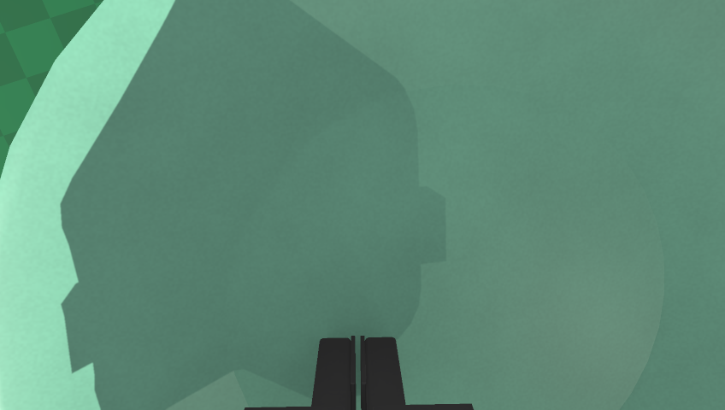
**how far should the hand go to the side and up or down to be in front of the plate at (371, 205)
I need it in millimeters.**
3 mm to the right and 37 mm up

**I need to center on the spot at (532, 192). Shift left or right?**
right

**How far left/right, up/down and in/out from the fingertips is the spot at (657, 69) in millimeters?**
61 mm to the right, 65 mm up and 6 mm forward

